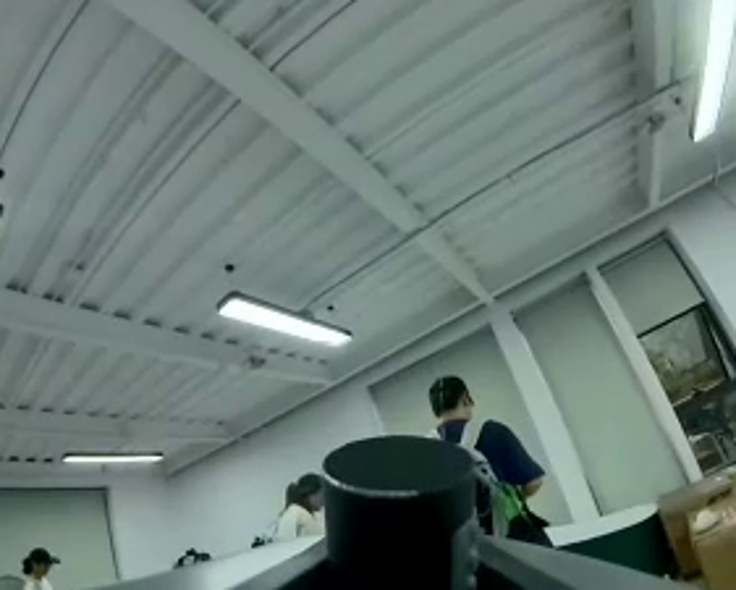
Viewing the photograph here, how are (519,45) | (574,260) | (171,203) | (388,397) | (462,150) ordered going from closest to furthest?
(519,45)
(171,203)
(462,150)
(574,260)
(388,397)

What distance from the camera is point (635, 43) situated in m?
1.742

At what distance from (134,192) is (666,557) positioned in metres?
3.842

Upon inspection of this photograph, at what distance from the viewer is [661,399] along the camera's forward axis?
2.627 m

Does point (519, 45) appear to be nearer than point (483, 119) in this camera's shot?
Yes

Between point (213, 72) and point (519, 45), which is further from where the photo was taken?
point (519, 45)

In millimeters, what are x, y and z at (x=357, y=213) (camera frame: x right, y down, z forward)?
(-68, -511, 2490)

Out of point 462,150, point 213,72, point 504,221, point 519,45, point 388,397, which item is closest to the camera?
point 213,72

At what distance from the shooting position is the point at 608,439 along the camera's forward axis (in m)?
2.871

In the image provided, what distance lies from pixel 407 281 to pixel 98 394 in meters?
3.064

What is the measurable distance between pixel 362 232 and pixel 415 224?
0.368m

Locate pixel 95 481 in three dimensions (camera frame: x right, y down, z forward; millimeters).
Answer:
(-3707, 2351, 4412)

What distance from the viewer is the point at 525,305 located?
357.5 cm

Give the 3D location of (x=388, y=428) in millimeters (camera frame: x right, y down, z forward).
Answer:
(211, 1420, 4030)

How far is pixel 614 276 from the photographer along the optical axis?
329.5cm

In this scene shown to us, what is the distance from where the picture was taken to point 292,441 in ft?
14.914

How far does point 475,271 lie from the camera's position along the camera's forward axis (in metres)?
3.471

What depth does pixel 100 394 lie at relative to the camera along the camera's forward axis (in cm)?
334.3

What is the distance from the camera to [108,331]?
2.428 m

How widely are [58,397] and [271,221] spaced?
277.0 centimetres

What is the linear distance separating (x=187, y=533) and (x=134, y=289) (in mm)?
4357

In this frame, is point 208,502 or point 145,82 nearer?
point 145,82

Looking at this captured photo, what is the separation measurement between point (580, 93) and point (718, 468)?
3166 mm
